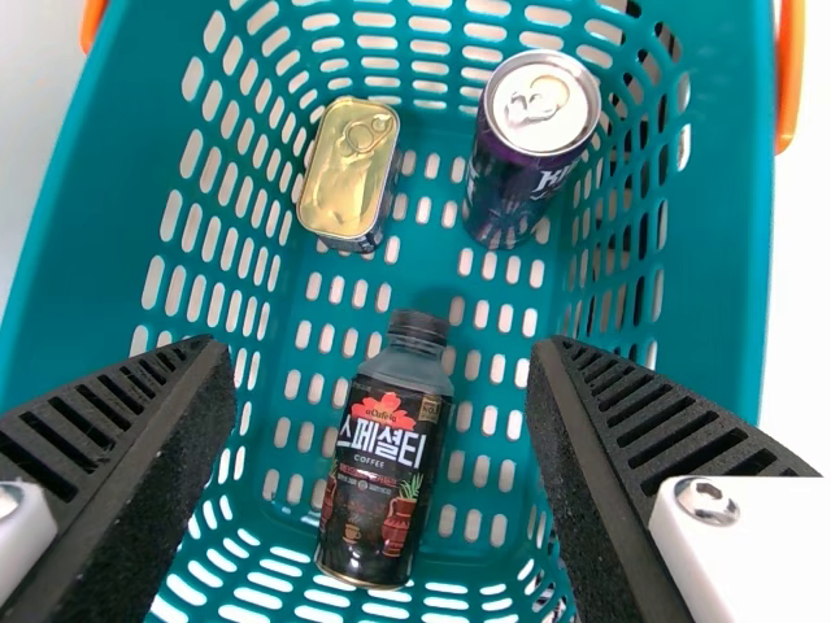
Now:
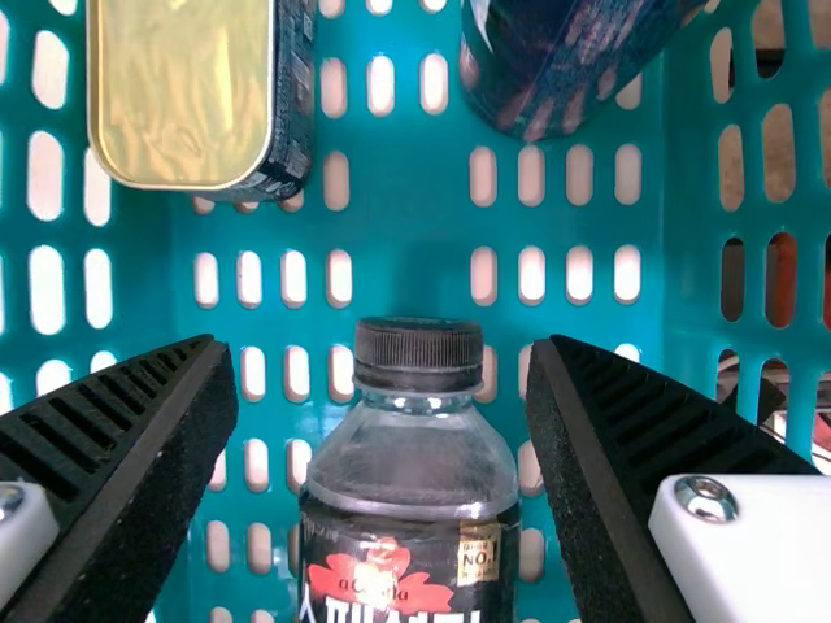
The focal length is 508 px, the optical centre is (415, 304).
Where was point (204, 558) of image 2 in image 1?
[272, 438]
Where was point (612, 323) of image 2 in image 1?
[517, 347]
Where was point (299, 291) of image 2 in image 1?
[361, 301]
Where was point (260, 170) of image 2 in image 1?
[365, 235]
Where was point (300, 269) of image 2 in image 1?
[364, 290]
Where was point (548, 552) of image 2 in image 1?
[466, 468]
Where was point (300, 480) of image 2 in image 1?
[339, 401]
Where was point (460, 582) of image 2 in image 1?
[419, 418]
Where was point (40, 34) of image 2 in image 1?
[287, 162]
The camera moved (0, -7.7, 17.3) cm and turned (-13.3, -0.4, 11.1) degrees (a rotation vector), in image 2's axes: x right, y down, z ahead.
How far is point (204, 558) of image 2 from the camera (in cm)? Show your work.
Same point in image 1: (272, 438)
Lens distortion: small
Without the rotation = (272, 438) rotated by (13.3, 0.4, -11.1) degrees = (297, 341)
Parallax in y = 341 - 558 = -217 px
Pixels from centre = 341 - 304 = 37 px
Depth = (focal length · move down - pixels from centre · move ahead) / parallax = (508 · (-7.7) - 37 · 17.3) / (-217) = (-3911.6 - 640.1) / (-217) = -4551.7 / (-217) = 21.0 cm
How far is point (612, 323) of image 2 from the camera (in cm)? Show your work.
Same point in image 1: (517, 347)
Lens distortion: small
Without the rotation = (517, 347) rotated by (13.3, 0.4, -11.1) degrees = (517, 208)
Parallax in y = 208 - 323 = -115 px
Pixels from centre = 208 - 304 = -96 px
Depth = (focal length · move down - pixels from centre · move ahead) / parallax = (508 · (-7.7) - (-96) · 17.3) / (-115) = (-3911.6 - (-1660.8)) / (-115) = -2250.8 / (-115) = 19.6 cm
